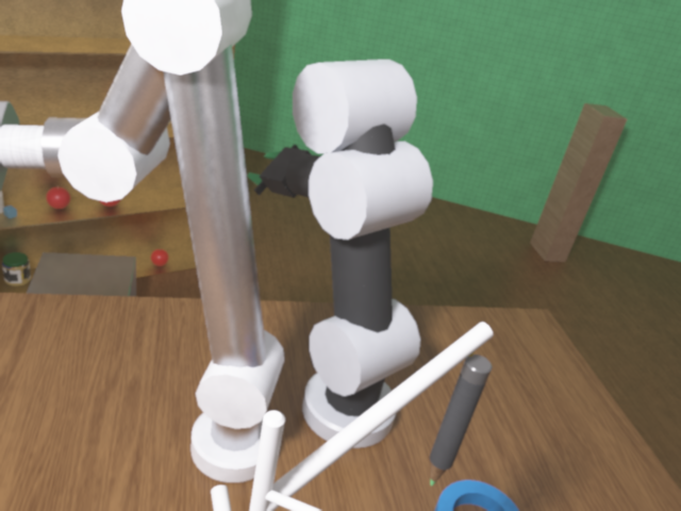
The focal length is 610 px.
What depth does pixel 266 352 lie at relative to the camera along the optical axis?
76.3cm

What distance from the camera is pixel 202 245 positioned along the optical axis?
645mm

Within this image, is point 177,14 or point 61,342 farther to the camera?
point 61,342

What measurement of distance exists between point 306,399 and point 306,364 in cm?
11.6

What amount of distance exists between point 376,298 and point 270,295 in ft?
5.458

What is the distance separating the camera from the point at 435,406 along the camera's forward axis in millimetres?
981

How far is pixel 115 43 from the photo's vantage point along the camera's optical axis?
198.4cm

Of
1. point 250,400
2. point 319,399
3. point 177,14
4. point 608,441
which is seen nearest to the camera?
point 177,14

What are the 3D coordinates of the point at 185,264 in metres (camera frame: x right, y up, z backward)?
(-0.630, -0.037, -2.502)

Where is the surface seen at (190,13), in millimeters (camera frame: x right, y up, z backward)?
(-124, 201, -511)

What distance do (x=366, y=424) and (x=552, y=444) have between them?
684 mm

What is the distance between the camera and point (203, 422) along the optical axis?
2.718 feet

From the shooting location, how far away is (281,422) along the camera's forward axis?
0.318m

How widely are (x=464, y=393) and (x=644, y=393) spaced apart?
2.218 meters

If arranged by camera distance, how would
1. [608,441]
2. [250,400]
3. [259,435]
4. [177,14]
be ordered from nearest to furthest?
[177,14]
[250,400]
[259,435]
[608,441]

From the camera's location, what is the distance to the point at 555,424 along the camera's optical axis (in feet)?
3.261

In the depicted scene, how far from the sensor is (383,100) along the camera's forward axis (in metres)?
0.728

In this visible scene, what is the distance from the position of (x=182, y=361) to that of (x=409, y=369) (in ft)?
1.228

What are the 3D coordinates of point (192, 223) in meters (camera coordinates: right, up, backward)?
(-0.155, 0.034, -0.640)

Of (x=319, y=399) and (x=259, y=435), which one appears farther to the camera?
(x=319, y=399)

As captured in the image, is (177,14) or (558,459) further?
(558,459)

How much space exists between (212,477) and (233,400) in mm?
135

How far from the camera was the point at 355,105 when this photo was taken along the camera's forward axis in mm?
701
